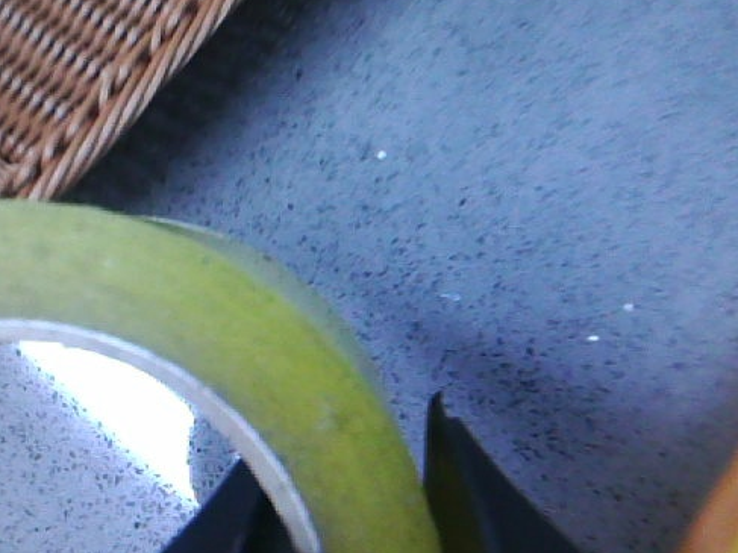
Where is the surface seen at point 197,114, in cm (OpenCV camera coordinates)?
(-6.7, -6.4, 29.2)

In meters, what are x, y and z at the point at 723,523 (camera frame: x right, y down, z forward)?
(0.092, 0.064, 0.198)

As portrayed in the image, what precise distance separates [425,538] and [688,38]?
27.1cm

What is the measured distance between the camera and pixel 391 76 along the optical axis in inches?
11.66

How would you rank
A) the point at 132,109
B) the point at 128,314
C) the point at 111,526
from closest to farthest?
the point at 128,314
the point at 132,109
the point at 111,526

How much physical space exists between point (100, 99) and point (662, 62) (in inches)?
8.30

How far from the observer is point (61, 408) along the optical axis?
0.272 metres

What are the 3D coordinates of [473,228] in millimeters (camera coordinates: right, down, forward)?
(40, -18, 284)

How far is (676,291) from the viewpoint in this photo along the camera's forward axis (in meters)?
0.278

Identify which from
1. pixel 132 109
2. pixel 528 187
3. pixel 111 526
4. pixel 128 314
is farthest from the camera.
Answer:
pixel 528 187

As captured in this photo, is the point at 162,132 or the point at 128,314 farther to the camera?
the point at 162,132

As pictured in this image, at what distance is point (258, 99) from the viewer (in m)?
0.294

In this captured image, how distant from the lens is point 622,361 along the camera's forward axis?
0.896 feet

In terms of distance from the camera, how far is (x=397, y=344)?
276 mm

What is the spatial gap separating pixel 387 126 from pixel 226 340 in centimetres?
22.3

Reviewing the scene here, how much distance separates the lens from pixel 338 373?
8.6 cm

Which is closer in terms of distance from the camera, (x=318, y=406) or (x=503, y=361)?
(x=318, y=406)

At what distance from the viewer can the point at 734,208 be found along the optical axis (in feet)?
0.934

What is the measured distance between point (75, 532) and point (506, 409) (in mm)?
160

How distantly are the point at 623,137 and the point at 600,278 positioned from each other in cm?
5.6

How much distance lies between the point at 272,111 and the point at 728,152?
0.175 m

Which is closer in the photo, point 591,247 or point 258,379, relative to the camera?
point 258,379

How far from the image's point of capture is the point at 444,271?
0.281m
